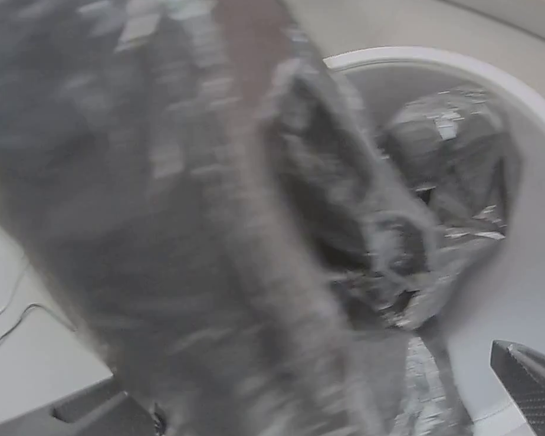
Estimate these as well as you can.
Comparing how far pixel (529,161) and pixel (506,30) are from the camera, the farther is pixel (506,30).
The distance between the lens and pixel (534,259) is 0.158 m.
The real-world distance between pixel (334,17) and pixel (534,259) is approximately 0.586 m.
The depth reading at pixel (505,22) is 0.436 m.
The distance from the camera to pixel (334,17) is 0.538 m.
